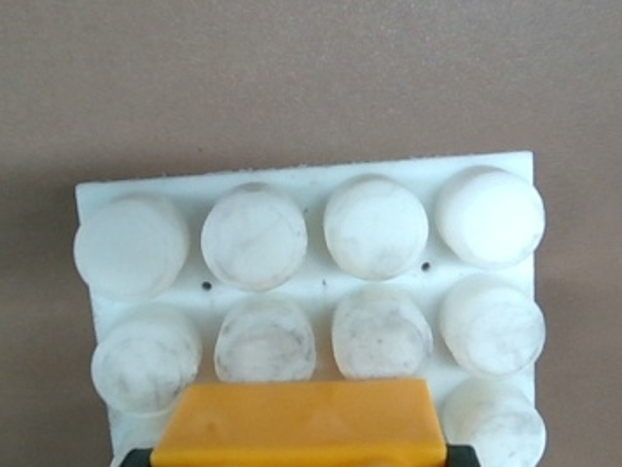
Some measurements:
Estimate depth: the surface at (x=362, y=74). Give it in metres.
0.189 m
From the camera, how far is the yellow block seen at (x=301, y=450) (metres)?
0.144 m
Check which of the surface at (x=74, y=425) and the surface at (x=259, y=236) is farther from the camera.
The surface at (x=74, y=425)
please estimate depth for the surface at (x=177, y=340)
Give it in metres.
0.179 m
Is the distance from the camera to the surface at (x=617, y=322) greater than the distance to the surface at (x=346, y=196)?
Yes
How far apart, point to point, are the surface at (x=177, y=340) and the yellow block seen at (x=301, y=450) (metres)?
0.051 m
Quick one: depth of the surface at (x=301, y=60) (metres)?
0.188 m
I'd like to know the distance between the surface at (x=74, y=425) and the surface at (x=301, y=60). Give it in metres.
0.128 m
